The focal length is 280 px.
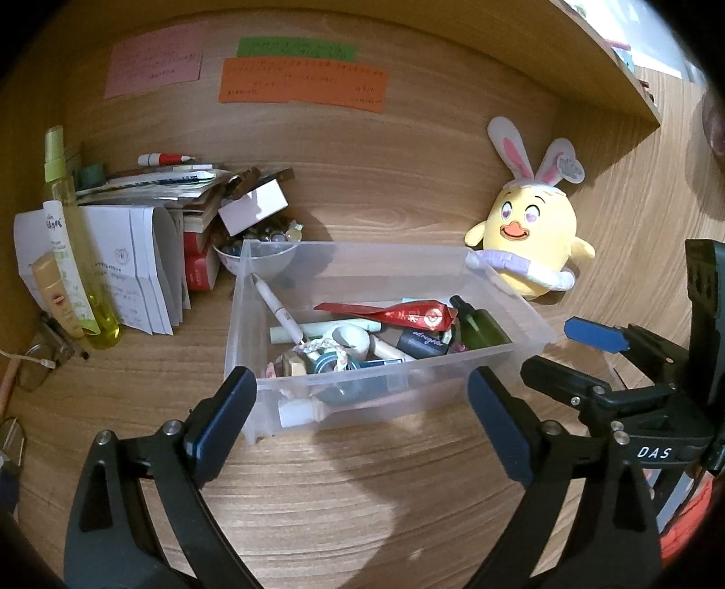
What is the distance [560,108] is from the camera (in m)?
0.317

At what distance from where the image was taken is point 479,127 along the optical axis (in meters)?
0.343

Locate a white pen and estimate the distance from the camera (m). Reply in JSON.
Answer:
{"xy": [279, 308], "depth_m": 0.238}

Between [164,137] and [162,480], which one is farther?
[164,137]

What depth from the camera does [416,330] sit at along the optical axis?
25.1 centimetres

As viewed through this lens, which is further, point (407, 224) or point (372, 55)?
point (407, 224)

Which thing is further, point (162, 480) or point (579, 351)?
point (579, 351)

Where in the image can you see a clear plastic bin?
(363, 247)

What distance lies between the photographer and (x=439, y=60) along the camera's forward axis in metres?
0.272

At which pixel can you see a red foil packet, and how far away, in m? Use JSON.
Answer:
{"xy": [399, 313], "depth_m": 0.254}

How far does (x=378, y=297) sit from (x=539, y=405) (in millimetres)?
221

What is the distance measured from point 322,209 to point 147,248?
24.4cm

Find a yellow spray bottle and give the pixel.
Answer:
(73, 218)

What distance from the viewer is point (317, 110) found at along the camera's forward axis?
290 millimetres

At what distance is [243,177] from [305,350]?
19.2cm

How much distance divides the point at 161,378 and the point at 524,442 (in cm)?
26.0

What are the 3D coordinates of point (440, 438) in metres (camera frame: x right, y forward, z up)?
(0.062, 0.195, -0.117)

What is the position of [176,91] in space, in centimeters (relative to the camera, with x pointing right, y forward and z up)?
(-22.9, 21.6, 24.8)

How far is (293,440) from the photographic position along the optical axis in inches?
7.02

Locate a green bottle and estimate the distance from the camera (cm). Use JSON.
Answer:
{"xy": [480, 326], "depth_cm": 27.7}

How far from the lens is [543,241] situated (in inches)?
12.36

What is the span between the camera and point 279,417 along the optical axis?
0.160 metres
